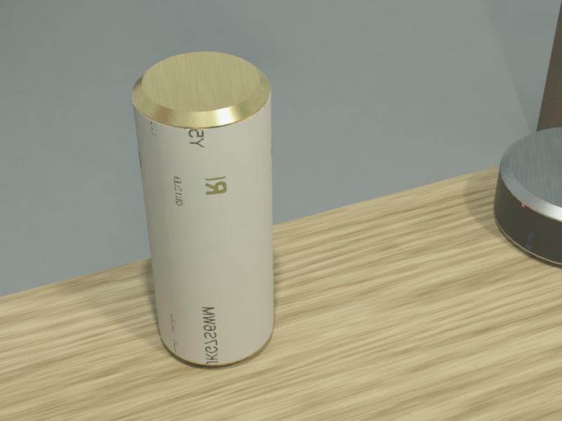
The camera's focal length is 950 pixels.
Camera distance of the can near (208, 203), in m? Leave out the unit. 0.37
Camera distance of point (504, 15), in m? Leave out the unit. 2.18
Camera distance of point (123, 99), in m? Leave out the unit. 1.90
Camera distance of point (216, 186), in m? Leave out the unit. 0.36
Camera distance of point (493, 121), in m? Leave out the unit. 1.83
